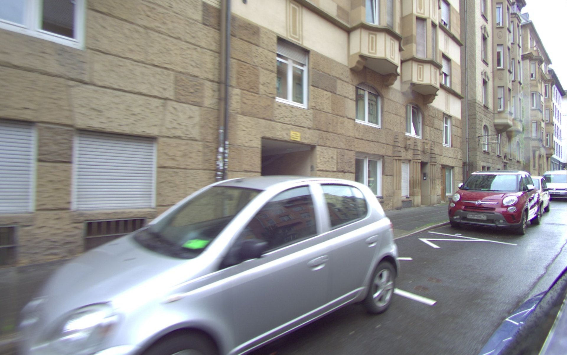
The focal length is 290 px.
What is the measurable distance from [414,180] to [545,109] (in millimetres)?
33185

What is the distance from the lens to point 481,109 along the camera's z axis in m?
20.3

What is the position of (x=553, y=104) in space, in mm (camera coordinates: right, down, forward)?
(37678, -9194, 40301)

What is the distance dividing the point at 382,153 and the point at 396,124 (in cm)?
175

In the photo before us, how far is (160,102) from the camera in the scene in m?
6.04

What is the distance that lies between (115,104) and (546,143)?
50.0m

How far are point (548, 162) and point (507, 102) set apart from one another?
967 inches

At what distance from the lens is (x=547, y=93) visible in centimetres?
4005

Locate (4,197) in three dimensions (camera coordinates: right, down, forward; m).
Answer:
(-4.30, 0.35, 4.58)

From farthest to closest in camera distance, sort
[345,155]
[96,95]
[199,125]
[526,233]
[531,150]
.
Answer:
[531,150] → [345,155] → [526,233] → [199,125] → [96,95]

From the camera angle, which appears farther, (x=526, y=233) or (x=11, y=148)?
(x=526, y=233)

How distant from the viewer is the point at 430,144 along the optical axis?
14780 millimetres

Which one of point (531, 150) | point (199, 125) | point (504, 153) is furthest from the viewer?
point (531, 150)

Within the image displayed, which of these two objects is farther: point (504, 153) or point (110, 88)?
point (504, 153)

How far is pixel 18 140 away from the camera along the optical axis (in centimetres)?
470

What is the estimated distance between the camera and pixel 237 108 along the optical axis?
730 cm

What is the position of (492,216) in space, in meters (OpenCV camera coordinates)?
(5.43, 1.03, 7.48)

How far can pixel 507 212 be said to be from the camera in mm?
7345

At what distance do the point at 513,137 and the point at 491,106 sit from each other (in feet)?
24.4

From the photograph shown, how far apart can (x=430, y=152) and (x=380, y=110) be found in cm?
461

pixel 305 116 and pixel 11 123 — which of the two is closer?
pixel 11 123

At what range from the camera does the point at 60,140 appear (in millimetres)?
4959

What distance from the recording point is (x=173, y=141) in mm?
6209
